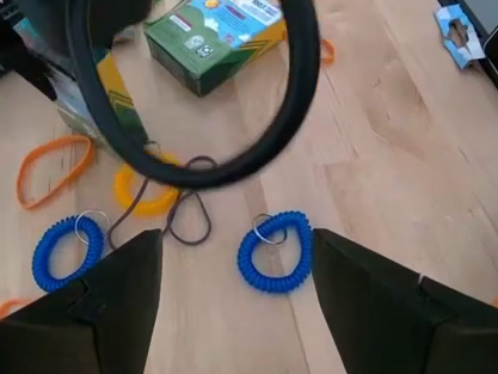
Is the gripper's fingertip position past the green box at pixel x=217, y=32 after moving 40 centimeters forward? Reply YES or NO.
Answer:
YES.
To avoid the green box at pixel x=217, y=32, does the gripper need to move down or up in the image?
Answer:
Down.
